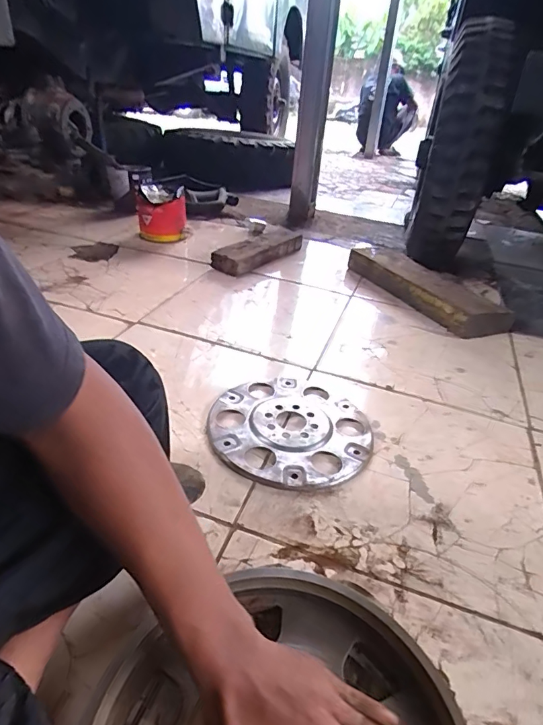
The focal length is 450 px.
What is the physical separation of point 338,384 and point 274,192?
1.526 metres

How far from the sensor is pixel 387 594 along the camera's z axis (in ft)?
1.720

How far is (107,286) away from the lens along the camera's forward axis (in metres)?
1.171

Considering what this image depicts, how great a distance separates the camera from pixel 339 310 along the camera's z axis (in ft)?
4.073

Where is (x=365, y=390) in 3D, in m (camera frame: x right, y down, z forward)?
(0.182, 0.054, 0.881)

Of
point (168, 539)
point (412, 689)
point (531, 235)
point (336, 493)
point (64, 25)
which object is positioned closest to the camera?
point (168, 539)

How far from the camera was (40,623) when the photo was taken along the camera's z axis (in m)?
0.396

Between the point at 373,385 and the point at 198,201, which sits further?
the point at 198,201

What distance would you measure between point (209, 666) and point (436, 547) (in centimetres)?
35.4

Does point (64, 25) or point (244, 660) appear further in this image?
point (64, 25)

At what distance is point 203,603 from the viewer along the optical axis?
0.349 m

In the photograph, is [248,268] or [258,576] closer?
[258,576]

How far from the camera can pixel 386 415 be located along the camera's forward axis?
818mm

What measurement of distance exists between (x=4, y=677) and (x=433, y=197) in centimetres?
130.6

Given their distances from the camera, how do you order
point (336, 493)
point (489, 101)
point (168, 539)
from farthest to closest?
point (489, 101) → point (336, 493) → point (168, 539)

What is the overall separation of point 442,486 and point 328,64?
145.8 centimetres

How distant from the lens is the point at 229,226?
1728mm

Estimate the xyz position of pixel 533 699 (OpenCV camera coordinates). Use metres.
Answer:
(0.256, 0.329, 0.442)

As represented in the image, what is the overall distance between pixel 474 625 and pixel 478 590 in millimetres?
45

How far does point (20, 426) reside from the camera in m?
0.296

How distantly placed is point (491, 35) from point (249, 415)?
36.03 inches

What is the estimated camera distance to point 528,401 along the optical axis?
89.3 cm

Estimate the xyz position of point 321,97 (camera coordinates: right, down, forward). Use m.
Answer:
(0.177, -0.940, 1.605)
